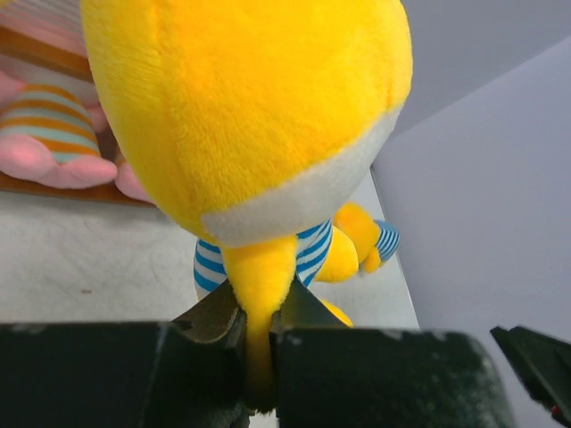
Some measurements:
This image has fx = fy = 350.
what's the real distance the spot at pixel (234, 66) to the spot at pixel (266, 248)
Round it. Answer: 5 centimetres
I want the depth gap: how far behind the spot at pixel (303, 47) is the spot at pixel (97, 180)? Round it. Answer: 26 centimetres
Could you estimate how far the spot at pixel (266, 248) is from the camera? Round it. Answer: 10 centimetres
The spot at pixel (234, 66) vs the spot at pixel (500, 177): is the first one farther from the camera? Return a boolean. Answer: False
